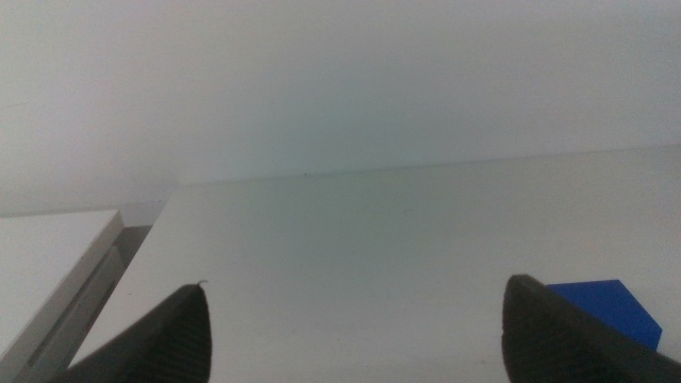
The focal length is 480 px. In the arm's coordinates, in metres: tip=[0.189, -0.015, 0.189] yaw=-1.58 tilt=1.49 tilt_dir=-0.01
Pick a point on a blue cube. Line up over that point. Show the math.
Blue cube: at (601, 297)
Going straight down, the gripper lands: below the image
Gap right in the image ≈ 0.159 m
Gap up in the image ≈ 0.152 m
Image right, in the arm's axes = (cos(yaw), sin(yaw)) = (cos(-1.58), sin(-1.58)) = (-0.009, -1.000)
Image up, in the arm's axes = (-sin(yaw), cos(yaw)) = (1.000, -0.009)
Move = gap right × image right + gap up × image up = 0.159 × (-0.009, -1.000) + 0.152 × (1.000, -0.009) = (0.151, -0.160) m
Goal = tip + move = (0.189, -0.015) + (0.151, -0.160) = (0.340, -0.175) m
Distance to move = √(0.151² + (-0.160)²) = 0.220 m
Lined up before the move (within 0.02 m)? 0.220 ≥ 0.02, so no
